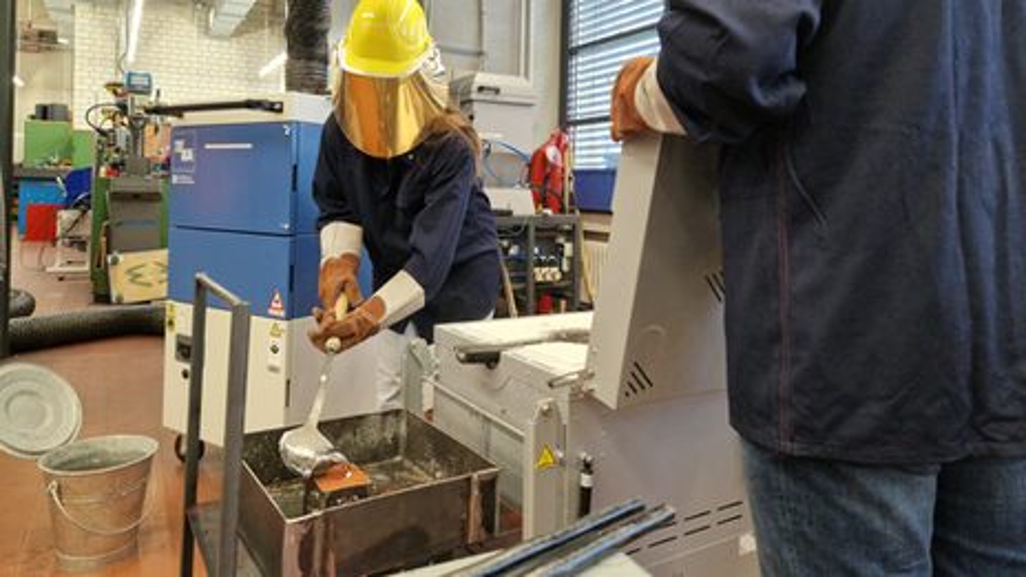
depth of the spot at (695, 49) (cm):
134.0
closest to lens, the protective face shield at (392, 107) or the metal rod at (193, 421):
metal rod
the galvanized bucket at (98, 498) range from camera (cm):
267.7
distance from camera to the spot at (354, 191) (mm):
2562
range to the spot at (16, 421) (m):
2.762
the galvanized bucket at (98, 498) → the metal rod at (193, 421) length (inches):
35.8
